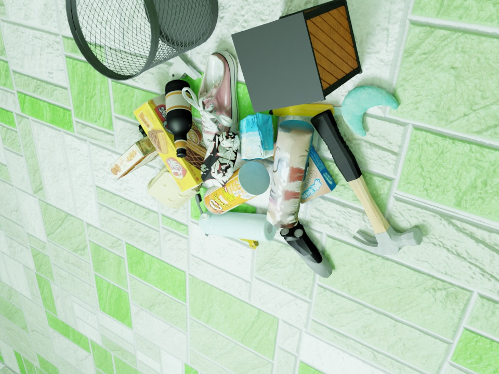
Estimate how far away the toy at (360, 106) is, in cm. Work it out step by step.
Edge pixels: (347, 125), (387, 90)
Physical span parallel to the image plane ≈ 10.0 cm
Apparent span = √((387 − 347)² + (125 − 90)²) = 53 px
Focal length ≈ 480 px
Depth = focal length × physical span / apparent span = 480 × 10.0 / 53 = 90.6 cm
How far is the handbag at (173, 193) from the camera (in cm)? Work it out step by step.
Edge pixels: (151, 179), (189, 199)
Physical span parallel to the image plane ≈ 11.2 cm
Apparent span = √((189 − 151)² + (199 − 179)²) = 43 px
Depth = focal length × physical span / apparent span = 480 × 11.2 / 43 = 125.0 cm
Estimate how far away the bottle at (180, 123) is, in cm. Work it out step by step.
Edge pixels: (177, 79), (180, 157)
Physical span parallel to the image plane ≈ 18.0 cm
Apparent span = √((180 − 177)² + (157 − 79)²) = 78 px
Depth = focal length × physical span / apparent span = 480 × 18.0 / 78 = 110.8 cm
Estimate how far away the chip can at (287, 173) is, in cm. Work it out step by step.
Edge pixels: (297, 120), (278, 227)
Physical span parallel to the image plane ≈ 22.8 cm
Apparent span = √((297 − 278)² + (227 − 120)²) = 109 px
Depth = focal length × physical span / apparent span = 480 × 22.8 / 109 = 100.4 cm
